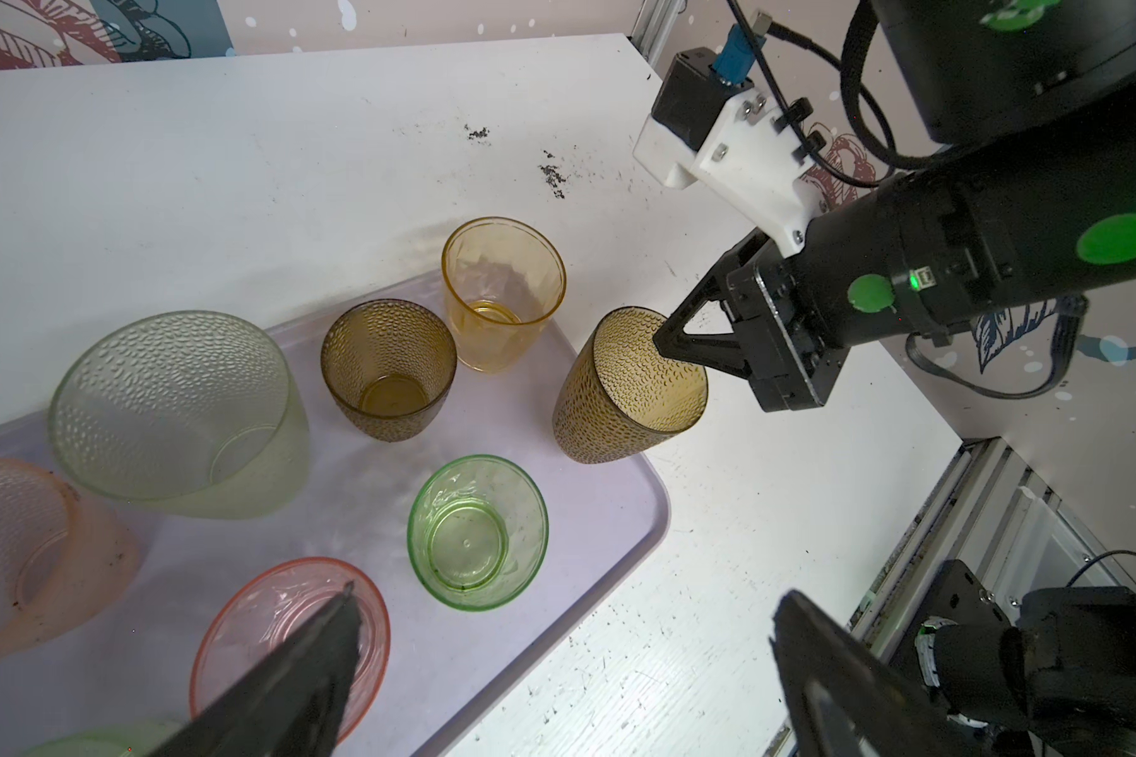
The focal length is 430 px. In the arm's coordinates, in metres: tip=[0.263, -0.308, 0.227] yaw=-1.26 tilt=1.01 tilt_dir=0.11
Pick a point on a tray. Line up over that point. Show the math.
Tray: at (111, 674)
Where the gripper would land: (457, 622)
Gap right in the picture ~ -0.169 m
Gap up in the picture ~ -0.020 m
Picture right, in the arm's axes = (cos(yaw), sin(yaw)) = (cos(-1.26), sin(-1.26)) = (0.306, -0.952)
Picture up, in the arm's axes = (-sin(yaw), cos(yaw)) = (0.952, 0.306)
Move = gap right * picture right + gap up * picture up = -0.169 * (0.306, -0.952) + (-0.020) * (0.952, 0.306) = (-0.071, 0.155) m
New position = tip + move = (0.263, -0.308) + (-0.071, 0.155) = (0.192, -0.153) m
Length of the move = sqrt((-0.071)**2 + 0.155**2) = 0.170 m
Already lined up (within 0.02 m)? 0.170 >= 0.02, so no
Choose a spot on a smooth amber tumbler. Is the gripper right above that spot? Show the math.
Smooth amber tumbler: at (502, 266)
Where the gripper would land: (457, 622)
Gap right in the picture ~ 0.003 m
Gap up in the picture ~ 0.230 m
Picture right, in the arm's axes = (cos(yaw), sin(yaw)) = (cos(-1.26), sin(-1.26)) = (0.306, -0.952)
Picture up, in the arm's axes = (-sin(yaw), cos(yaw)) = (0.952, 0.306)
Move = gap right * picture right + gap up * picture up = 0.003 * (0.306, -0.952) + 0.230 * (0.952, 0.306) = (0.220, 0.068) m
New position = tip + move = (0.263, -0.308) + (0.220, 0.068) = (0.483, -0.240) m
Length of the move = sqrt(0.220**2 + 0.068**2) = 0.230 m
Lined up (within 0.02 m)? 0.230 >= 0.02, so no
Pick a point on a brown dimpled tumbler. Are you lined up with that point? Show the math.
Brown dimpled tumbler: at (608, 400)
Where the gripper would land: (457, 622)
Gap right in the picture ~ 0.057 m
Gap up in the picture ~ 0.098 m
Picture right, in the arm's axes = (cos(yaw), sin(yaw)) = (cos(-1.26), sin(-1.26)) = (0.306, -0.952)
Picture up, in the arm's axes = (-sin(yaw), cos(yaw)) = (0.952, 0.306)
Move = gap right * picture right + gap up * picture up = 0.057 * (0.306, -0.952) + 0.098 * (0.952, 0.306) = (0.111, -0.024) m
New position = tip + move = (0.263, -0.308) + (0.111, -0.024) = (0.374, -0.332) m
Length of the move = sqrt(0.111**2 + (-0.024)**2) = 0.114 m
Lined up (within 0.02 m)? 0.114 >= 0.02, so no
